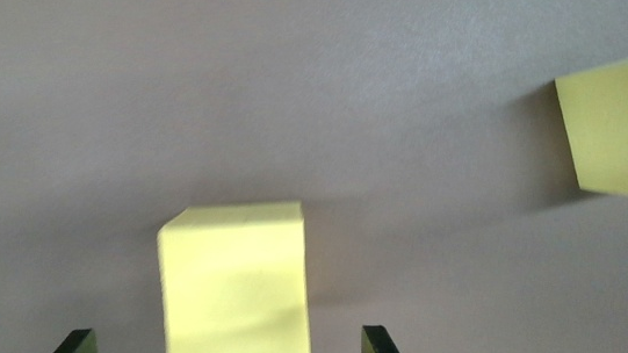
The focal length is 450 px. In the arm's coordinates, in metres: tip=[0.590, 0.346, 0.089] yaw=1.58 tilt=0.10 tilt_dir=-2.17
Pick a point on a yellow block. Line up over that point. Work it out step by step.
Yellow block: at (231, 261)
Spot straight below the gripper: (239, 307)
Error right in the image ≈ -0.003 m
Error up in the image ≈ 0.020 m
Image right, in the arm's axes = (cos(yaw), sin(yaw)) = (cos(1.58), sin(1.58)) = (-0.009, 1.000)
Image up, in the arm's axes = (-sin(yaw), cos(yaw)) = (-1.000, -0.009)
Move = error right × image right + error up × image up = -0.003 × (-0.009, 1.000) + 0.020 × (-1.000, -0.009) = (-0.020, -0.003) m
Target = tip + move = (0.590, 0.346) + (-0.020, -0.003) = (0.570, 0.343) m
Length of the move = √((-0.020)² + (-0.003)²) = 0.02022 m
Lined up to begin with (within 0.02 m)? 0.02022 ≥ 0.02, so no
